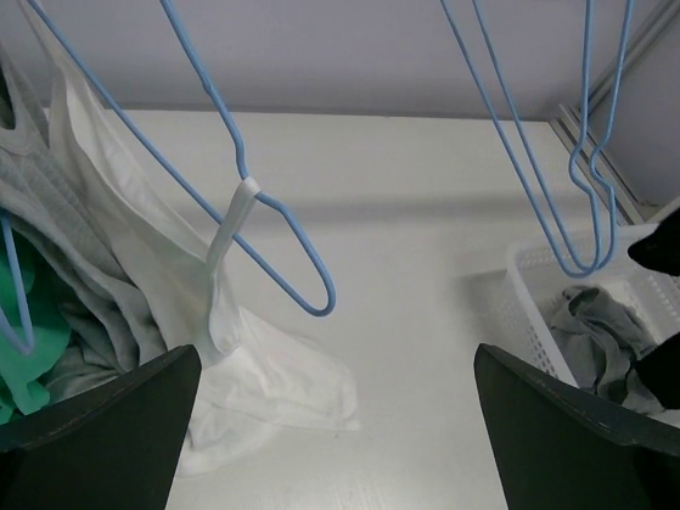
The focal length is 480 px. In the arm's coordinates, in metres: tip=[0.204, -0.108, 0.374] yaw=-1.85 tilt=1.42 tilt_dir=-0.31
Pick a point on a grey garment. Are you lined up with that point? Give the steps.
Grey garment: at (4, 164)
Where the gripper would land if lowered straight down: (251, 507)
Gap right in the picture ≈ -0.146 m
Gap up in the picture ≈ 0.102 m
Picture right, in the arm's axes = (cos(yaw), sin(yaw)) = (cos(-1.85), sin(-1.85)) = (-0.276, -0.961)
Picture up, in the arm's axes = (-sin(yaw), cos(yaw)) = (0.961, -0.276)
Move = gap right * picture right + gap up * picture up = -0.146 * (-0.276, -0.961) + 0.102 * (0.961, -0.276) = (0.138, 0.112) m
New position = tip + move = (0.204, -0.108) + (0.138, 0.112) = (0.342, 0.004) m
Length of the move = sqrt(0.138^2 + 0.112^2) = 0.178 m
Lined up (within 0.02 m)? 0.178 >= 0.02, so no
